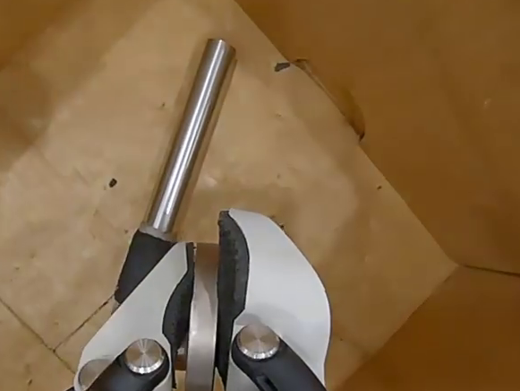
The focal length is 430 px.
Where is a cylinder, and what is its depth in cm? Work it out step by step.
Pixel: (217, 61)
Edge pixels: (157, 236), (225, 42)
Size in pixels = √((225 - 157)² + (236 - 42)²) = 206 px
Physical size ≈ 9.1 cm
Depth = focal length · physical size / size in pixels = 430 · 9.1 / 206 = 19.0 cm
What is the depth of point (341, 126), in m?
0.205
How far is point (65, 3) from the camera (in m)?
0.187
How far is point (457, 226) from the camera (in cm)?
18.8
